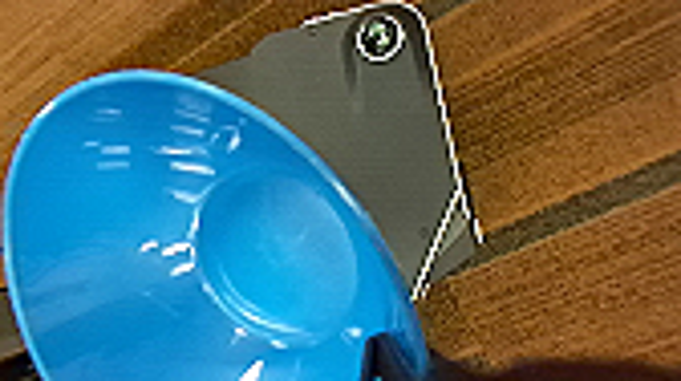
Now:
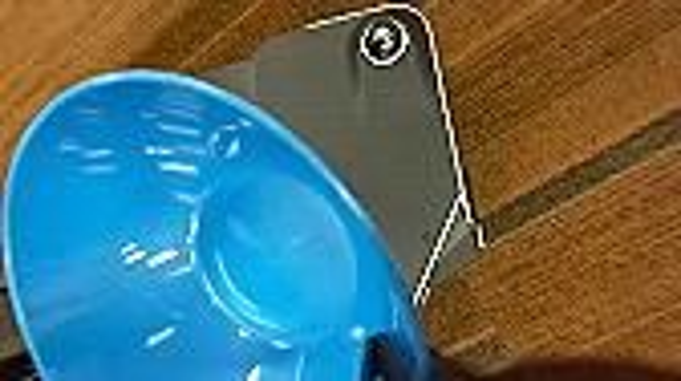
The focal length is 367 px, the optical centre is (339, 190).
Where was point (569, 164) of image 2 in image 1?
[572, 192]
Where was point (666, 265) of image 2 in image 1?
[656, 302]
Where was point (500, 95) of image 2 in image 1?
[511, 115]
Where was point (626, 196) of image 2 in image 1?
[625, 230]
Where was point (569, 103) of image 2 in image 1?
[579, 131]
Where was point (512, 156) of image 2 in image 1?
[516, 178]
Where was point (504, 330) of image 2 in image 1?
[489, 349]
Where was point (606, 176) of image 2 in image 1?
[607, 208]
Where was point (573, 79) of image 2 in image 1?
[586, 107]
